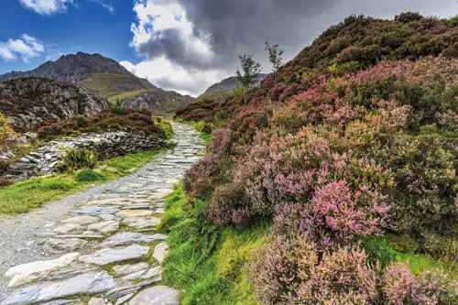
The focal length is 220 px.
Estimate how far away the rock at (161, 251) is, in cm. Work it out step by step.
Edge pixels: (165, 242), (157, 261)
Actual size ≈ 38.2 cm
Size in the image = sqrt((165 - 157)^2 + (261 - 242)^2) = 21 px
Distance = focal length * actual size / size in the image = 220 * 38.2 / 21 = 400.2 cm
